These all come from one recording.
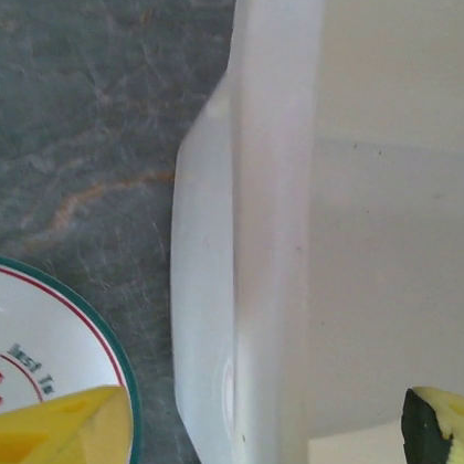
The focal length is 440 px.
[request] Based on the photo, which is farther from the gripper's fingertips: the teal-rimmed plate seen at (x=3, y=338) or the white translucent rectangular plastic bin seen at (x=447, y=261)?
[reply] white translucent rectangular plastic bin
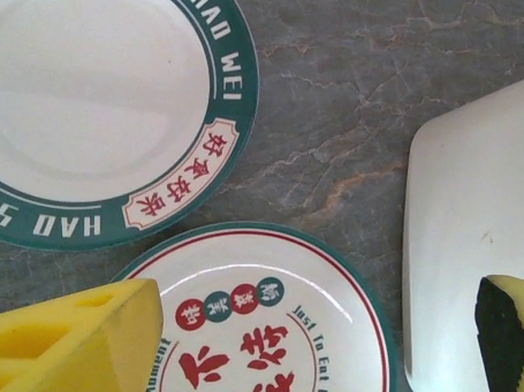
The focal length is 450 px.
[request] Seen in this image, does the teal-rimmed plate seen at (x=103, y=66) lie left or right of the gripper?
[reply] left
